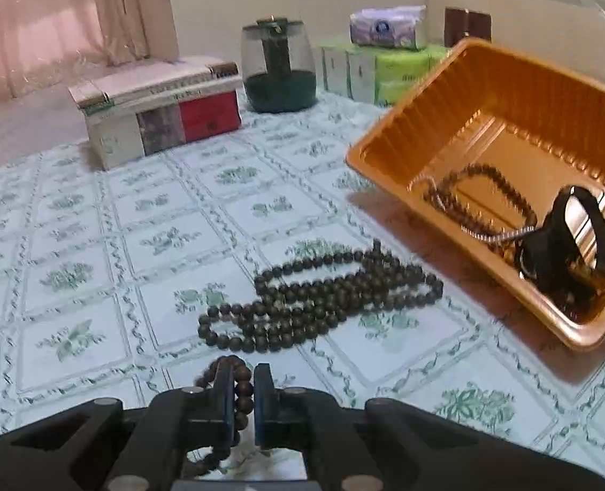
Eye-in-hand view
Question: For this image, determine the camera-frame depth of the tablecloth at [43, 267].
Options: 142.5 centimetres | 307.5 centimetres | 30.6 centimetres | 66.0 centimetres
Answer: 30.6 centimetres

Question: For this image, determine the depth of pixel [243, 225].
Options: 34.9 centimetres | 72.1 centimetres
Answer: 34.9 centimetres

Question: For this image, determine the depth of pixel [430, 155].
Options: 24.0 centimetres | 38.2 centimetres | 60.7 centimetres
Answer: 38.2 centimetres

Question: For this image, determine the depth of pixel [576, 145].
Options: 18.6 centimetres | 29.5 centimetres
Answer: 29.5 centimetres

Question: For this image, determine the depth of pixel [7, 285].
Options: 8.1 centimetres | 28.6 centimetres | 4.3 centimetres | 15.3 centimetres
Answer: 28.6 centimetres

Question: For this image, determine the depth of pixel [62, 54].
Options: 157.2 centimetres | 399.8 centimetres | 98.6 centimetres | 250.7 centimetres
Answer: 157.2 centimetres

